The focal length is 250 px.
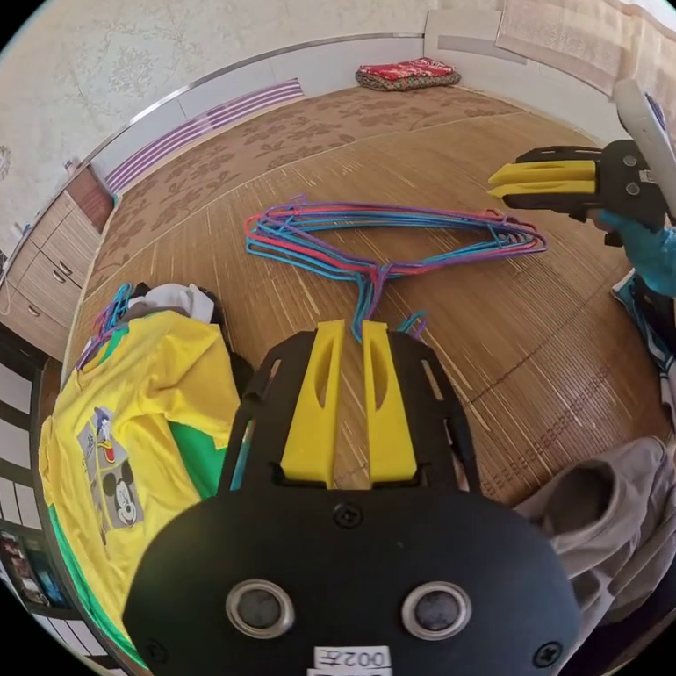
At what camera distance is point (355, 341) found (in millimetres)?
306

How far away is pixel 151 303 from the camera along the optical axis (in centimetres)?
39.2

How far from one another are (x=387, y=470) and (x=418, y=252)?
357mm

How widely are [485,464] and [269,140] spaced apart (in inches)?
44.39

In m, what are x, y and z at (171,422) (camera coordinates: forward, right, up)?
(0.222, -0.176, -0.091)

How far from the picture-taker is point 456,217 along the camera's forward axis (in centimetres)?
32.9

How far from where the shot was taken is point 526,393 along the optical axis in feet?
0.78

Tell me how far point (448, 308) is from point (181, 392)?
0.33m

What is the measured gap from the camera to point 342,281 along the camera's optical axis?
1.177 ft

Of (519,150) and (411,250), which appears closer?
(411,250)

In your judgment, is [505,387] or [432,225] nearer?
[505,387]

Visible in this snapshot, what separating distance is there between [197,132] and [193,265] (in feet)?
3.91

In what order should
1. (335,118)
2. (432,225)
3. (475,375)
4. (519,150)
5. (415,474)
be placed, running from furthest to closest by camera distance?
1. (335,118)
2. (519,150)
3. (432,225)
4. (475,375)
5. (415,474)

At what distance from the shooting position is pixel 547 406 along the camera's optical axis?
0.22 m

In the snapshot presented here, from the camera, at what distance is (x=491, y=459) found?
21.7cm

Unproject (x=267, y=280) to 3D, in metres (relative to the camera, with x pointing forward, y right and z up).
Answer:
(0.392, -0.117, 0.093)

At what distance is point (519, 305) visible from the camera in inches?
11.27

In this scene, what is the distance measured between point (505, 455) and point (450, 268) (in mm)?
263

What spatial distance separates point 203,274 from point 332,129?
0.71m

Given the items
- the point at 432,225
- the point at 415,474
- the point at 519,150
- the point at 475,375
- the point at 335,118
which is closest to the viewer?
the point at 415,474

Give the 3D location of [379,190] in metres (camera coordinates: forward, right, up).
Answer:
(0.455, 0.084, 0.306)

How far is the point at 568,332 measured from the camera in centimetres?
25.1

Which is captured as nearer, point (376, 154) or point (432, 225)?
point (432, 225)
